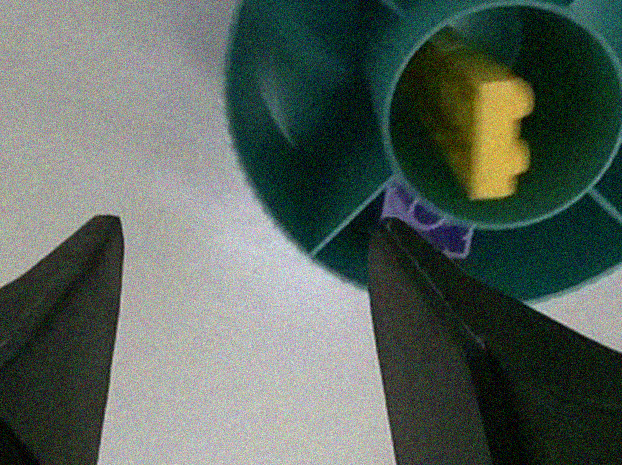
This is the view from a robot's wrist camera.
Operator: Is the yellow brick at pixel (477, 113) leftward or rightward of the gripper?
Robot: right
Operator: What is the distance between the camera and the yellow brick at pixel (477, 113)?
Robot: 19.3 cm
